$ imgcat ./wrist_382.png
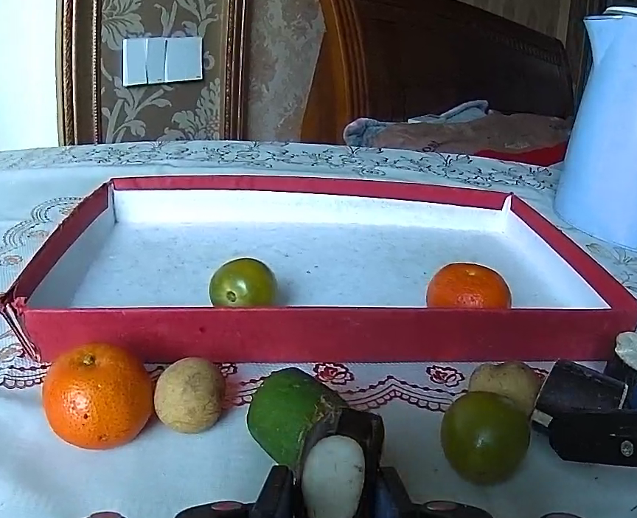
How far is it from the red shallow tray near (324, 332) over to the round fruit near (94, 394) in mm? 104
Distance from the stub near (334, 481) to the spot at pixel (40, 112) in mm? 930
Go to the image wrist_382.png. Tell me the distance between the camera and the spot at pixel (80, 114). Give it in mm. 888
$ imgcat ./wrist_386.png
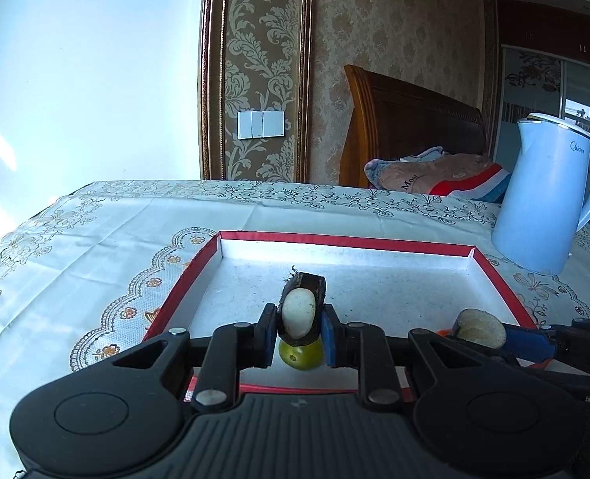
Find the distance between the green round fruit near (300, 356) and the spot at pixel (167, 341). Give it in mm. 127
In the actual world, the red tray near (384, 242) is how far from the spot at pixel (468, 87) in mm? 2398
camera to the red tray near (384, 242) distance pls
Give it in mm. 329
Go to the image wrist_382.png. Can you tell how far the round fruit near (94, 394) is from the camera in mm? 179
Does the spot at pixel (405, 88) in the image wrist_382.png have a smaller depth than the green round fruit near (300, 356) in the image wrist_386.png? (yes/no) no
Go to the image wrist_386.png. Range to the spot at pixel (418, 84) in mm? 1447
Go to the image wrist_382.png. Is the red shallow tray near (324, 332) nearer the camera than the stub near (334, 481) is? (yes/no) no
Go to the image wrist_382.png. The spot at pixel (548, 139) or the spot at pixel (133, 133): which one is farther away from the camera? spot at pixel (548, 139)
